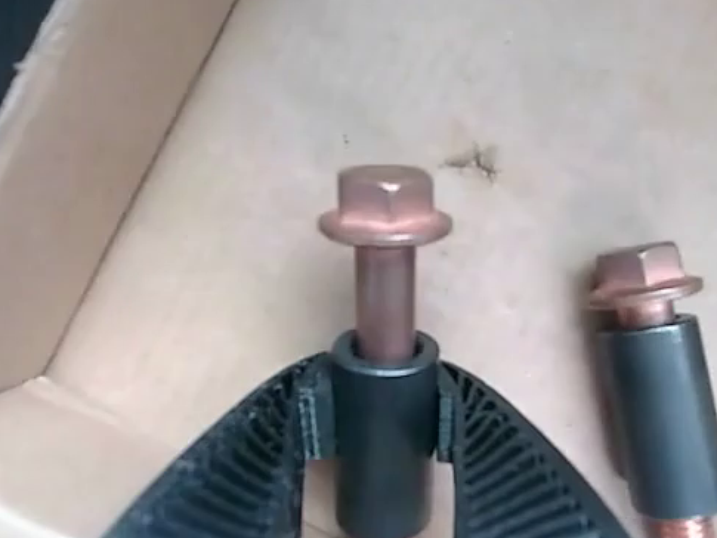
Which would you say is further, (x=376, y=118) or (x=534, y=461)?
(x=376, y=118)

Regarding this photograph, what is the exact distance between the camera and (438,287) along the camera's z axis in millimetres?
148

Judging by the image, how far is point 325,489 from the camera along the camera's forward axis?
157 mm

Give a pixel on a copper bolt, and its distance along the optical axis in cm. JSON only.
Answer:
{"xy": [383, 223], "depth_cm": 11.1}

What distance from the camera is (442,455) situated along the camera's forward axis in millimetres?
121

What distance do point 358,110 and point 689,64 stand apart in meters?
0.072

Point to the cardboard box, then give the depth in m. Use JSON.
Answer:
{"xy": [225, 150], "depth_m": 0.151}

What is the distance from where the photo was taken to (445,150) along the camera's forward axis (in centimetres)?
14.6

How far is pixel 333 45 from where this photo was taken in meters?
0.148

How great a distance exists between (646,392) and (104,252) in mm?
120

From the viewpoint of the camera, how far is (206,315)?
6.03 inches

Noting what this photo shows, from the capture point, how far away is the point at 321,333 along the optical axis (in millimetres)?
152

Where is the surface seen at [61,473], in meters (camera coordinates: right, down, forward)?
(-0.058, 0.041, 0.137)

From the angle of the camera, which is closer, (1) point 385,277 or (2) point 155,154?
(1) point 385,277

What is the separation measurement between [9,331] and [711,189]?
15.1 cm

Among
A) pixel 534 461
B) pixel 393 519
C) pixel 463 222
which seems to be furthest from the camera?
pixel 463 222

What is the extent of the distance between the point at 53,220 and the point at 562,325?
0.108 metres

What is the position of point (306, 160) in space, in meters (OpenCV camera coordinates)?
(-0.011, -0.024, 0.150)

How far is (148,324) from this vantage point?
0.154 metres
